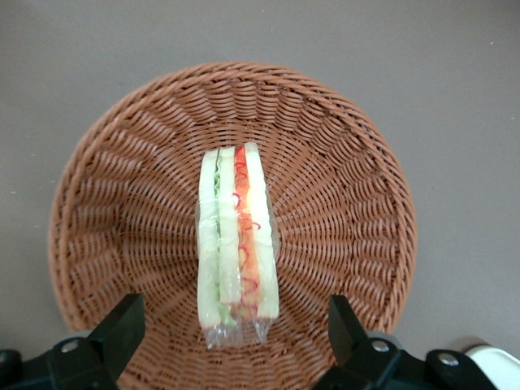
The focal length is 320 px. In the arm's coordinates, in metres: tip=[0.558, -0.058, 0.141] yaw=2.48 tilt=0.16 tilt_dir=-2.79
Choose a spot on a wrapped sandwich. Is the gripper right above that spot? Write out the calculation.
Wrapped sandwich: at (236, 244)
Where the gripper would land: (238, 285)
Gap right in the picture ≈ 0.000 m
Gap up in the picture ≈ 0.023 m
Picture right, in the arm's axes = (cos(yaw), sin(yaw)) = (cos(2.48), sin(2.48)) = (-0.789, 0.614)
Picture up, in the arm's axes = (-sin(yaw), cos(yaw)) = (-0.614, -0.789)
Move = gap right * picture right + gap up * picture up = 0.000 * (-0.789, 0.614) + 0.023 * (-0.614, -0.789) = (-0.014, -0.018) m
New position = tip + move = (0.558, -0.058) + (-0.014, -0.018) = (0.544, -0.076) m
Distance to move = sqrt((-0.014)^2 + (-0.018)^2) = 0.023 m
Lined up (within 0.02 m)? 0.023 >= 0.02, so no
